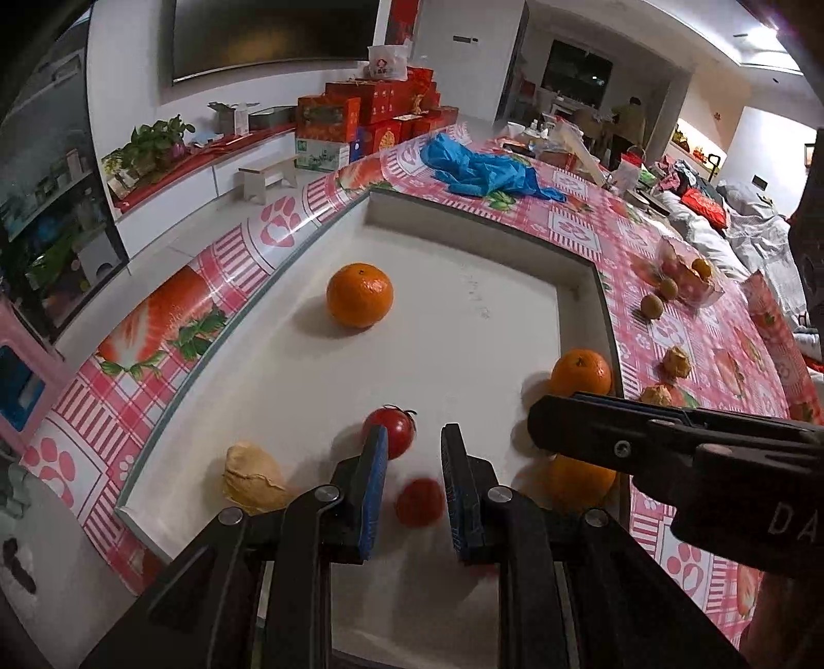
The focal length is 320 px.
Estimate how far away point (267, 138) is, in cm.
126.7
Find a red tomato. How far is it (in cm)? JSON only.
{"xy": [399, 421], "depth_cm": 13.4}
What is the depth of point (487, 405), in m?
0.173
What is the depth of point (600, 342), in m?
0.193
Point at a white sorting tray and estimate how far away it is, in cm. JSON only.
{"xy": [490, 303], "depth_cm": 22.7}
